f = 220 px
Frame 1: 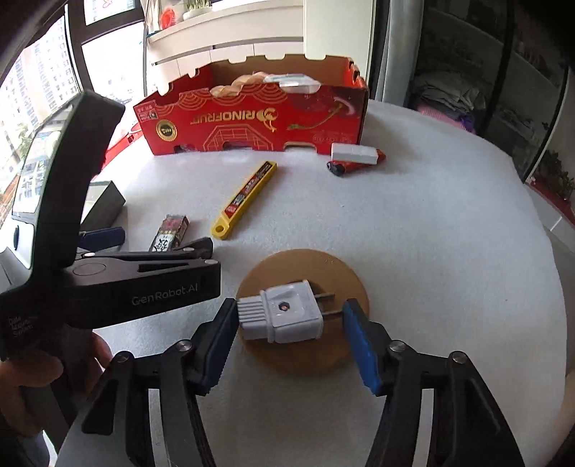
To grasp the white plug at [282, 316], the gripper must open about 0.042 meters.
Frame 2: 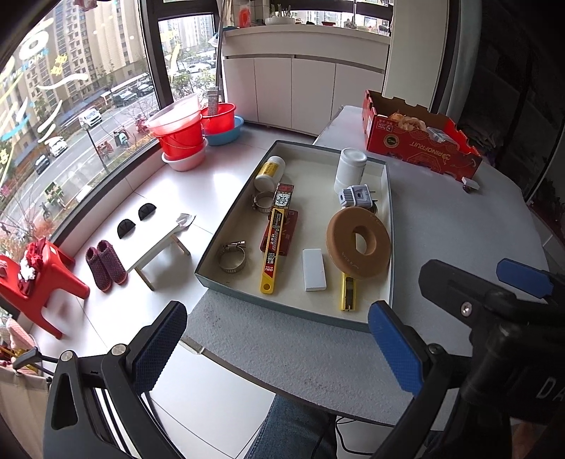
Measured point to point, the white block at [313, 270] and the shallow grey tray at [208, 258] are 0.118 meters apart.
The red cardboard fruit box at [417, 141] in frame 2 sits 0.350 meters from the camera.
